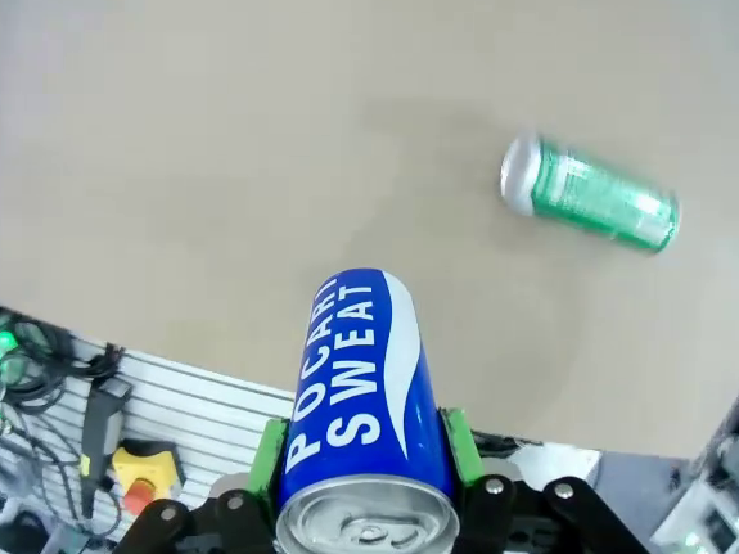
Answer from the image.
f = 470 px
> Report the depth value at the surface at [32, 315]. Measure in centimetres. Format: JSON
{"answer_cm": 34.6}
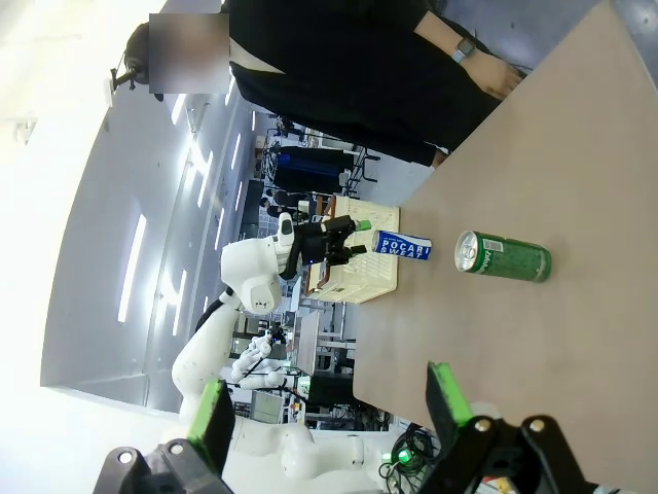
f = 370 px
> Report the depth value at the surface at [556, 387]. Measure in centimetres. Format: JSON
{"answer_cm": 39.5}
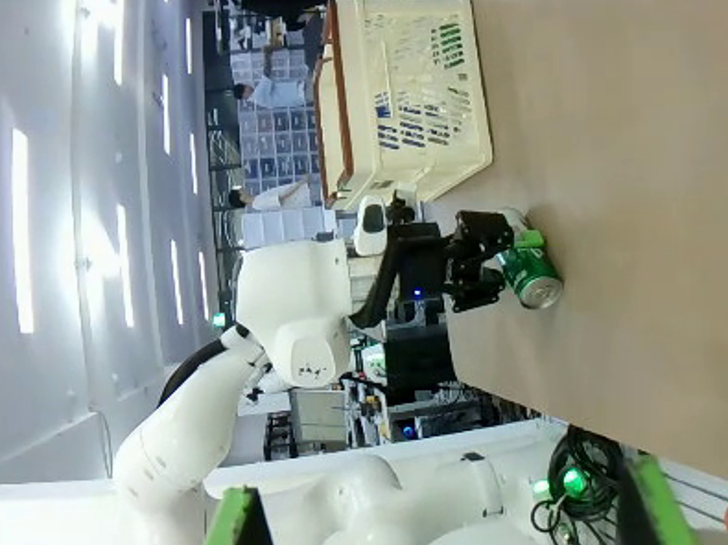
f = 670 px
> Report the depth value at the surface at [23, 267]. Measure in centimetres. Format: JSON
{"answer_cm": 299.8}
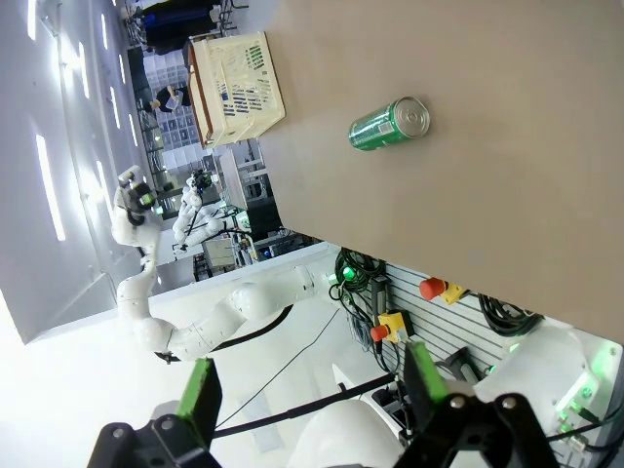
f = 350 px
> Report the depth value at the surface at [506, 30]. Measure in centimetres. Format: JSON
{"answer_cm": 24.8}
